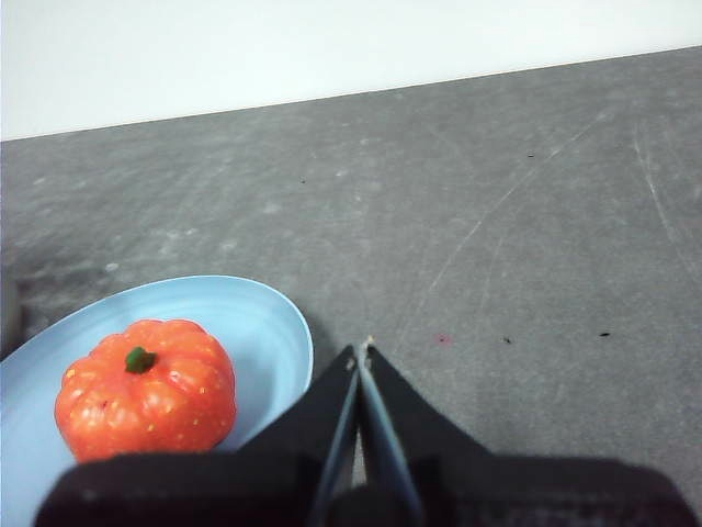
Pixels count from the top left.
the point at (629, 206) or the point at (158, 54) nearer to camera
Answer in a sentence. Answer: Of the point at (158, 54) and the point at (629, 206), the one nearer the lens is the point at (629, 206).
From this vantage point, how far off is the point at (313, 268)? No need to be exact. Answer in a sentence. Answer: The picture puts the point at (313, 268) at a depth of 38 cm.
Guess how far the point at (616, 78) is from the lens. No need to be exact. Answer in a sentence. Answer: From the lens, the point at (616, 78) is about 60 cm away.
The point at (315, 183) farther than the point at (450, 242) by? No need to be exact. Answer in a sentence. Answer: How much farther the point at (315, 183) is than the point at (450, 242) from the camera: 12 cm.
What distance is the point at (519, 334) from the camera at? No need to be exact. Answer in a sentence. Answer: From the viewpoint of this photo, the point at (519, 334) is 29 cm away.
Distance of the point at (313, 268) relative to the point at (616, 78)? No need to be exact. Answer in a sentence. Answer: The point at (616, 78) and the point at (313, 268) are 47 cm apart.
